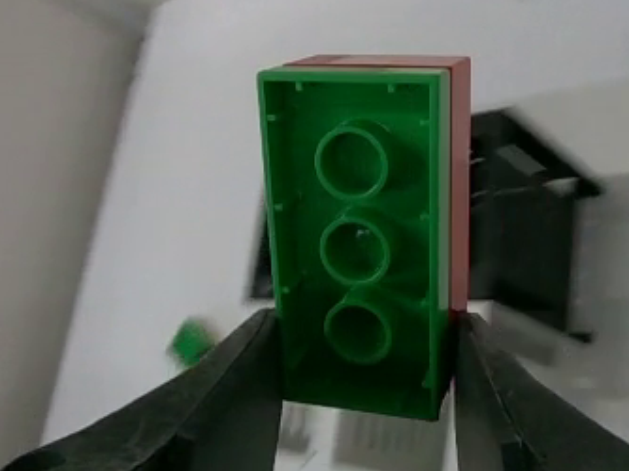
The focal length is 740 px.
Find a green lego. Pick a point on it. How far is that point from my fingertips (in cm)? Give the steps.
Where the fingertips would meet: at (367, 327), depth ≈ 14.9 cm
Green lego: at (356, 142), depth ≈ 12.5 cm
Ahead = object depth - fingertip depth = 12.5 - 14.9 = -2.4 cm
Right of the fingertips ≈ -0.1 cm
Down from the fingertips ≈ -3.4 cm
Total distance = sqrt(ahead^2 + right^2 + down^2) = sqrt((-2.4)^2 + (-0.1)^2 + (-3.4)^2) = 4.2 cm
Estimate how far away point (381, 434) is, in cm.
41.6
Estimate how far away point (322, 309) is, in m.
0.136
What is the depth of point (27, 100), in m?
0.897
